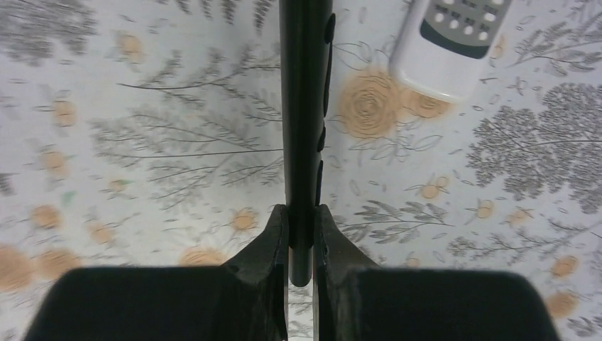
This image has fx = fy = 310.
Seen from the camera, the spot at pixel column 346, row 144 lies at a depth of 210 mm.
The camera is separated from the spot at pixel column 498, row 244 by 241 mm.
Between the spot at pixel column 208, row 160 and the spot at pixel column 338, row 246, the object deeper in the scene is the spot at pixel column 208, row 160.
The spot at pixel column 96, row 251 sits 224 mm from the camera.
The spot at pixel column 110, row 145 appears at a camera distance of 202 mm.
